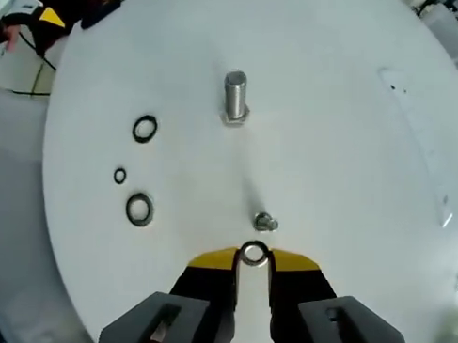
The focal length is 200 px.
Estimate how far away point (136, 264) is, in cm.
17.1
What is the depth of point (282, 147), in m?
0.212
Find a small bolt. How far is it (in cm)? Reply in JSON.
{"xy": [264, 220], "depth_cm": 18.9}
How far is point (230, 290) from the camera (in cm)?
7.1
